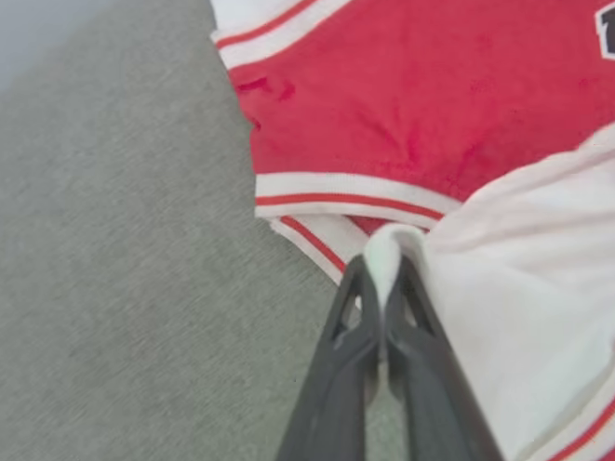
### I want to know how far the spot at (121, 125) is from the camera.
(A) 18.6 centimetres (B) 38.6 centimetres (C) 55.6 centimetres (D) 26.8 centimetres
D

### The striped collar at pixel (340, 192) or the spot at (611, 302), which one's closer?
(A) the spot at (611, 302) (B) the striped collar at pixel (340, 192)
A

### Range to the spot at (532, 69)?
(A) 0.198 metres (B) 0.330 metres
A

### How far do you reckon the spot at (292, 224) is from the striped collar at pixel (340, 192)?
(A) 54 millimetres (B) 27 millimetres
B

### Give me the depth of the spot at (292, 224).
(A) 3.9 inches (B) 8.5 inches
B

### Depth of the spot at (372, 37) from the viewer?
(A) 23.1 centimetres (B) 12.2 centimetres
A

